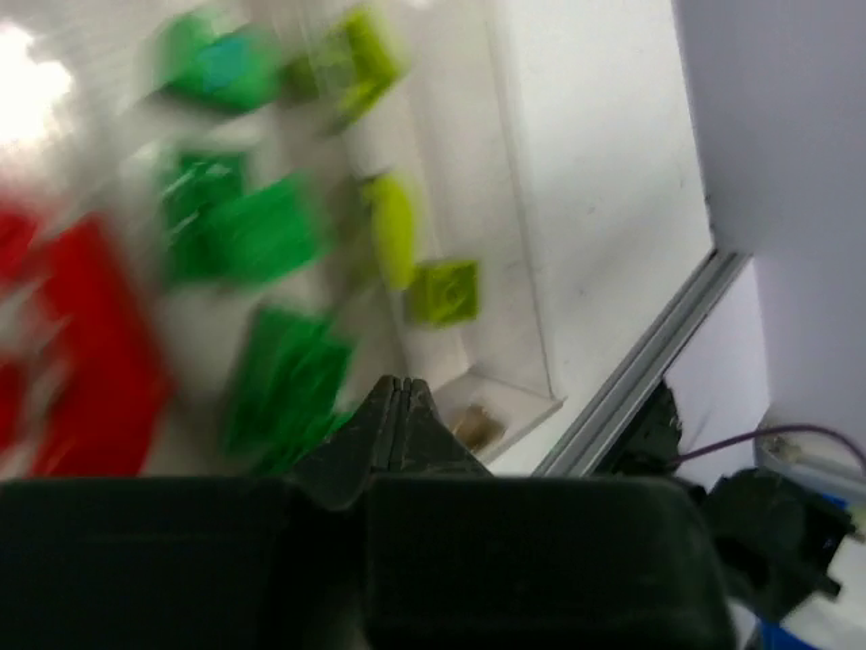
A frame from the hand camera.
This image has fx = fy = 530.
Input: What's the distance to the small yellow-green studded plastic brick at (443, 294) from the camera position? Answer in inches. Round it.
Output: 10 in
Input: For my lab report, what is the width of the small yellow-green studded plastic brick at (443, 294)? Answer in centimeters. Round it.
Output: 4 cm
